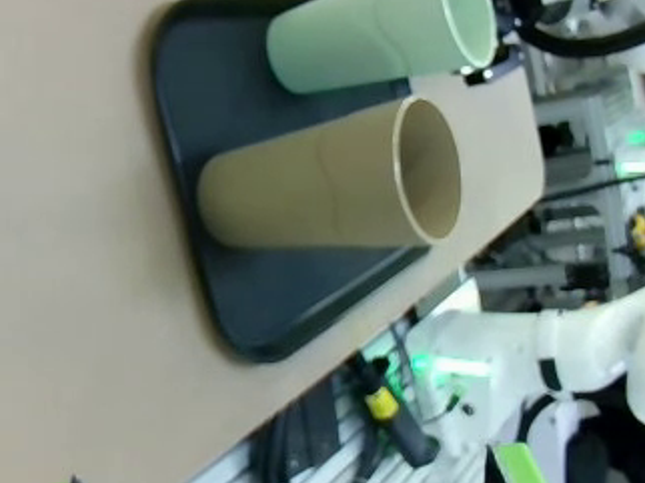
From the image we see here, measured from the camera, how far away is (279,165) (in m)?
0.430

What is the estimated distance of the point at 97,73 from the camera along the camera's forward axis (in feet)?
1.376

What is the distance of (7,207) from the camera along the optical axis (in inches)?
14.31

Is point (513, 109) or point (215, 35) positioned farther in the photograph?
point (513, 109)

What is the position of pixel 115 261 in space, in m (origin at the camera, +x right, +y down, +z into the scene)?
(-0.123, 0.013, 0.422)

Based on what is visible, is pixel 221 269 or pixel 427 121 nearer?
pixel 427 121

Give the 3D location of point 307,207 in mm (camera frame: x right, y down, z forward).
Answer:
(-8, -20, 420)

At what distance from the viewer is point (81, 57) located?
409 mm

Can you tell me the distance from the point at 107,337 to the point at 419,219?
200 mm

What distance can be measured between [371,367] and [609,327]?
316 mm

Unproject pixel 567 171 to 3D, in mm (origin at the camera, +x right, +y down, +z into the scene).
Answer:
(867, -238, 2467)

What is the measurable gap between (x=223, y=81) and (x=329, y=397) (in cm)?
42.1

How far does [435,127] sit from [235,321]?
19.1 centimetres

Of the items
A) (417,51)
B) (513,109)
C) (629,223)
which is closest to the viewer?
(417,51)

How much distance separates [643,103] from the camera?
2133 mm

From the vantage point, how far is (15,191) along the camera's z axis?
1.208 ft

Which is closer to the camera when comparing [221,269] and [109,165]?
[109,165]

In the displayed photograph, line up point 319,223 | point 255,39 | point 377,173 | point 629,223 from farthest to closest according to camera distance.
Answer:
point 629,223 → point 255,39 → point 319,223 → point 377,173

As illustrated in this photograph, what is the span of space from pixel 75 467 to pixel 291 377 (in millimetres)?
201

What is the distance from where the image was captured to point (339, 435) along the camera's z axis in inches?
32.25

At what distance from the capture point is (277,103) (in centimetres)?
55.8

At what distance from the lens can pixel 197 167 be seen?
482 mm

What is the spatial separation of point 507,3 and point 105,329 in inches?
17.12
